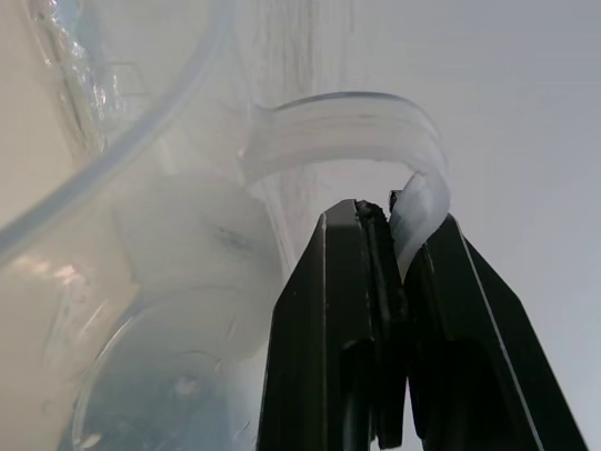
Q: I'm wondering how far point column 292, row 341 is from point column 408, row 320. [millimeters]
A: Straight line: 19 mm.
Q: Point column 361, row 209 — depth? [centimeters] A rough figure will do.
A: Around 7 cm.
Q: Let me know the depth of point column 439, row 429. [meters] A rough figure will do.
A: Around 0.06 m.
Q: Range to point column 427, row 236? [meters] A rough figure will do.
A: Approximately 0.06 m.
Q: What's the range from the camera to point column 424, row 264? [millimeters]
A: Approximately 63 mm.
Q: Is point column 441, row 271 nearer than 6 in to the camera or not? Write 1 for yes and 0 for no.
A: 1
